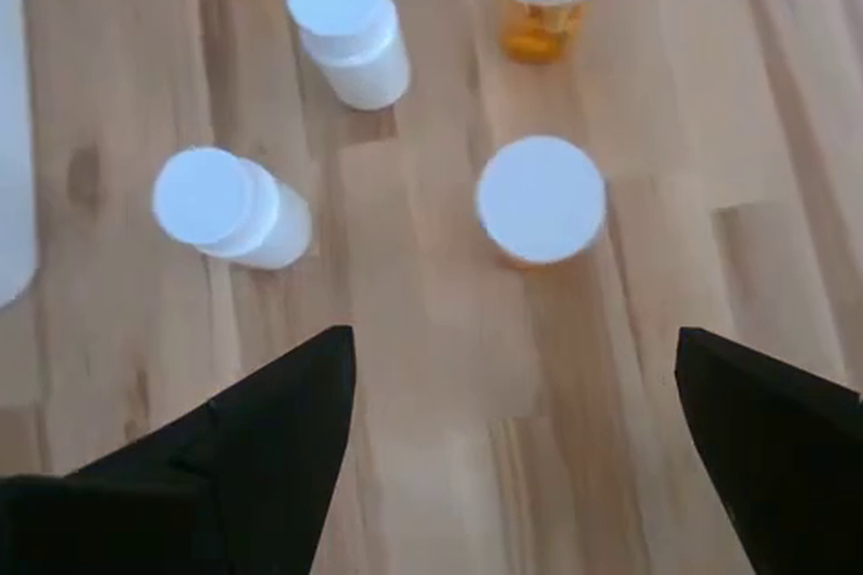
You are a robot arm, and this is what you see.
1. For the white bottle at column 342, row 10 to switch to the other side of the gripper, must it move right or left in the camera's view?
right
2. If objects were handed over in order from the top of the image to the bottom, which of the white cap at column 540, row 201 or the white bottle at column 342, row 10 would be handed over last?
the white cap
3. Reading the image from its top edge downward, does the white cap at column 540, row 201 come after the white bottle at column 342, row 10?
yes
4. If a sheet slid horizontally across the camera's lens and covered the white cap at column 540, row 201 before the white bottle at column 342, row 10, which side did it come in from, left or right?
right
